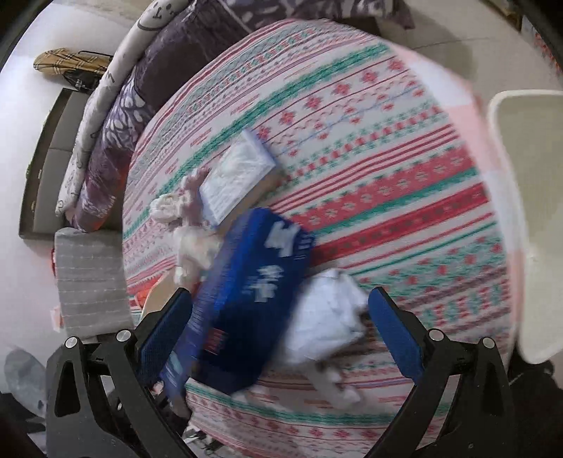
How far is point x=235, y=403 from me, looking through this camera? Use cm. Estimated at 17.7 cm.
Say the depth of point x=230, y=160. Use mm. Estimated at 201 mm.
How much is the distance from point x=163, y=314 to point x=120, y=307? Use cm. They're about 141.9 cm apart.
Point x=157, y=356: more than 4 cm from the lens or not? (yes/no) Yes.
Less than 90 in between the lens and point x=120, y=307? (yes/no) Yes.
